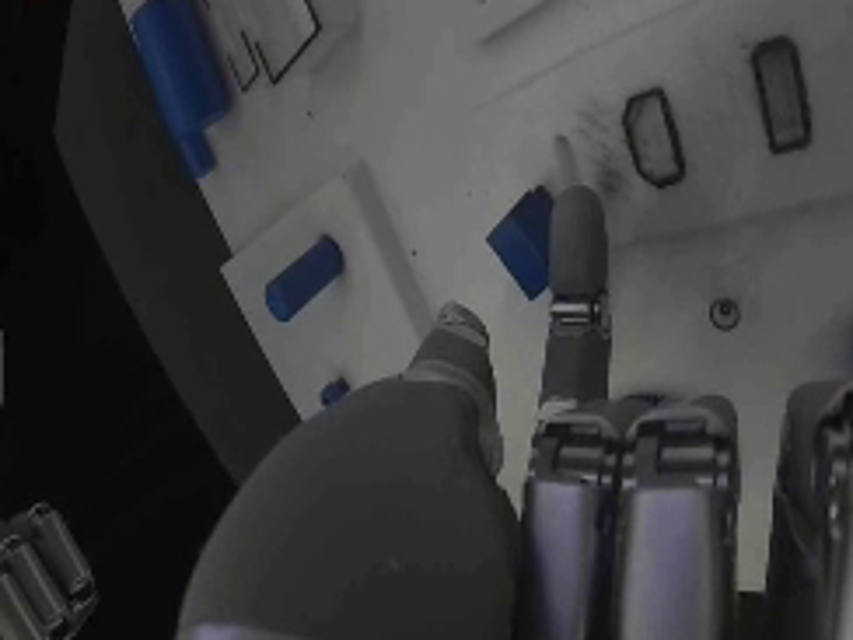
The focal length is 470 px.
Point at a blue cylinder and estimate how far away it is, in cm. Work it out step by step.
Location: (316, 264)
Edge pixels: (269, 311), (338, 247)
Apparent size = √((338 - 269)² + (311 - 247)²) = 94 px
Real size ≈ 3.8 cm
Depth = focal length · real size / apparent size = 470 · 3.8 / 94 = 19.0 cm
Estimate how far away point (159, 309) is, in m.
0.423
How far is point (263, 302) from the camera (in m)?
0.263
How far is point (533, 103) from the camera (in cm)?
13.8
